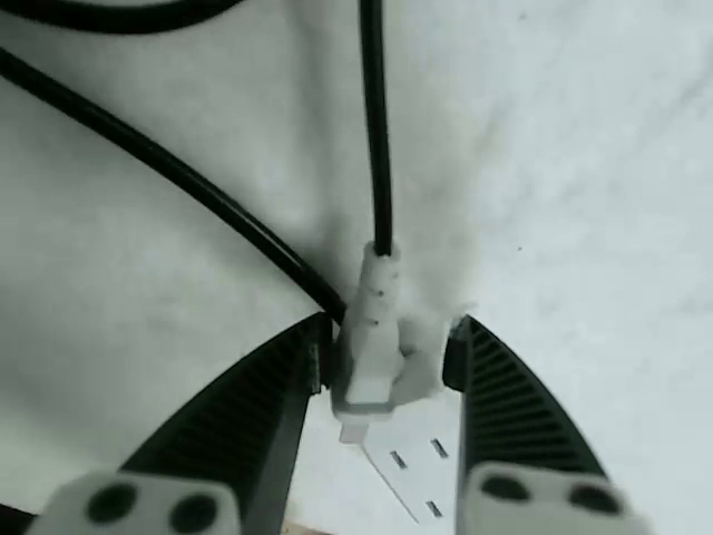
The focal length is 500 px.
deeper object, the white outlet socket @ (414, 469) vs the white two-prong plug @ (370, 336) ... the white outlet socket
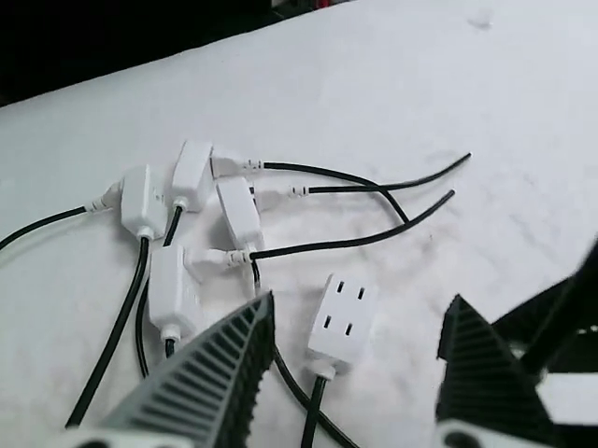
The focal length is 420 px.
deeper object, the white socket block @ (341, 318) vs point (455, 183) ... point (455, 183)
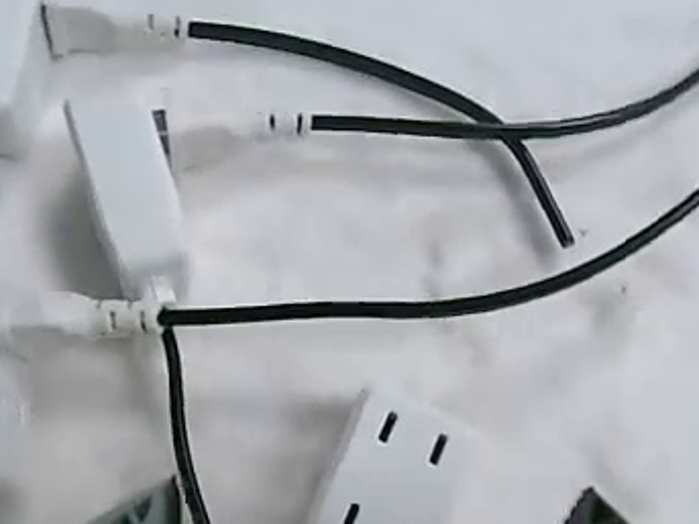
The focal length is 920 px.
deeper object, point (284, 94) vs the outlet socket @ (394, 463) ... point (284, 94)
